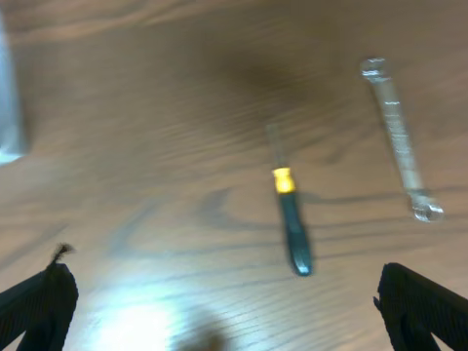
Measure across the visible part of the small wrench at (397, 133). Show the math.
Physical span ~ 16.8 cm
Edge pixels: (369, 59), (431, 220)
Apparent span = sqrt((431 - 369)**2 + (220 - 59)**2) = 173 px
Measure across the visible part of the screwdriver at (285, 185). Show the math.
Physical span ~ 14.3 cm
Edge pixels: (273, 124), (304, 275)
Apparent span = sqrt((304 - 273)**2 + (275 - 124)**2) = 154 px
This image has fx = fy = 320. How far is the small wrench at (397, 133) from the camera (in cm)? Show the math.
Depth = focal length * physical span / apparent span = 320 * 16.8 / 173 = 31.1 cm
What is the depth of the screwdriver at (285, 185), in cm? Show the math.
Depth = focal length * physical span / apparent span = 320 * 14.3 / 154 = 29.7 cm
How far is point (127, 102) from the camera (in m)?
0.31
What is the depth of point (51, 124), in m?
0.31
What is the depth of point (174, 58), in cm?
31.5
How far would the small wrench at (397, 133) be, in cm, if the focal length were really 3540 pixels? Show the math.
Depth = focal length * physical span / apparent span = 3540 * 16.8 / 173 = 343.8 cm
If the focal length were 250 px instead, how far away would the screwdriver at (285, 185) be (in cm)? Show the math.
Depth = focal length * physical span / apparent span = 250 * 14.3 / 154 = 23.2 cm
